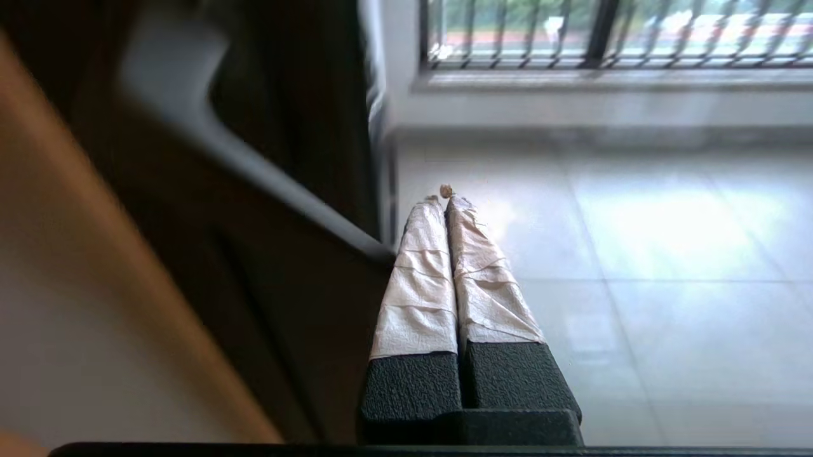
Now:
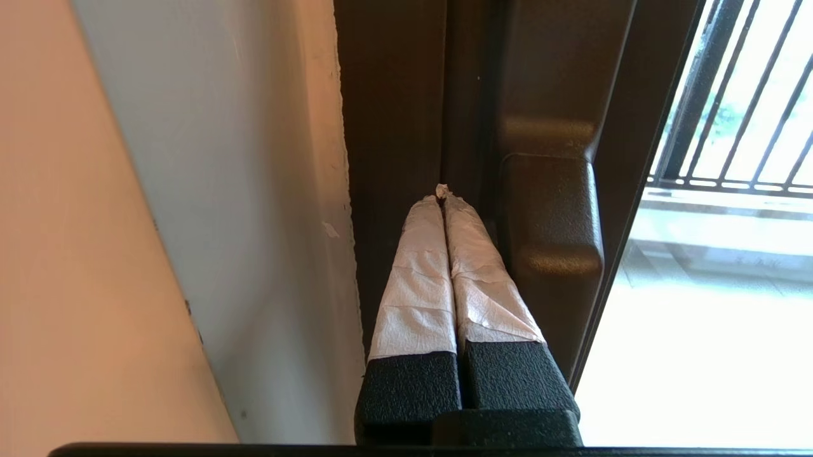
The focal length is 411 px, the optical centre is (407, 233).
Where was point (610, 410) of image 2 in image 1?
[576, 327]
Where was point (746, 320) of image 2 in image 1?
[714, 243]
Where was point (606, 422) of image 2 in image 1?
[572, 337]
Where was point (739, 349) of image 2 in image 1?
[703, 270]
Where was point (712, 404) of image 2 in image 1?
[671, 320]
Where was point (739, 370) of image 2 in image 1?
[699, 290]
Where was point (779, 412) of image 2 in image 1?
[729, 326]
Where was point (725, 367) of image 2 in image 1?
[687, 287]
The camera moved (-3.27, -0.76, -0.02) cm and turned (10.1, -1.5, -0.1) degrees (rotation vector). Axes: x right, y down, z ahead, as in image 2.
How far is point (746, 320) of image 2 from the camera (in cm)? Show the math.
In image 1: (714, 243)
Lens distortion: small
Corrected for the turn = (714, 243) rotated by (-10.1, 1.5, 0.1) degrees = (738, 318)
Disparity in x = 738 - 746 = -8 px, too small to triangulate
Estimated depth ≈ 143.1 cm
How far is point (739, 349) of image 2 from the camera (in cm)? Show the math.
In image 1: (703, 270)
Lens distortion: small
Corrected for the turn = (703, 270) rotated by (-10.1, 1.5, 0.1) degrees = (730, 347)
Disparity in x = 730 - 739 = -9 px, too small to triangulate
Estimated depth ≈ 133.8 cm
